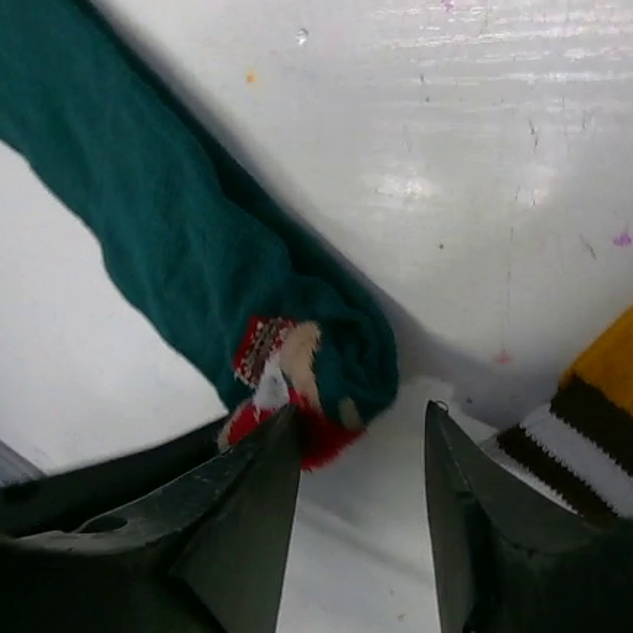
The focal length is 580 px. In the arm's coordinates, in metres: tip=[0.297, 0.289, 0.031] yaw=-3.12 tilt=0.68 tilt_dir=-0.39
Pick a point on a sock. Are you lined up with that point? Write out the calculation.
Sock: at (232, 282)
Going straight down, the gripper lands at: (361, 420)
Gap right in the picture ≈ -0.051 m
Gap up in the picture ≈ 0.021 m
Picture right, in the arm's axes = (cos(yaw), sin(yaw)) = (cos(-3.12), sin(-3.12)) = (-1.000, -0.022)
Picture up, in the arm's axes = (-sin(yaw), cos(yaw)) = (0.022, -1.000)
Move = gap right · picture right + gap up · picture up = -0.051 · (-1.000, -0.022) + 0.021 · (0.022, -1.000) = (0.051, -0.020) m
Goal = tip + move = (0.297, 0.289) + (0.051, -0.020) = (0.348, 0.269) m
Distance to move = √(0.051² + (-0.020)²) = 0.055 m
Lined up (within 0.02 m)? 0.055 ≥ 0.02, so no
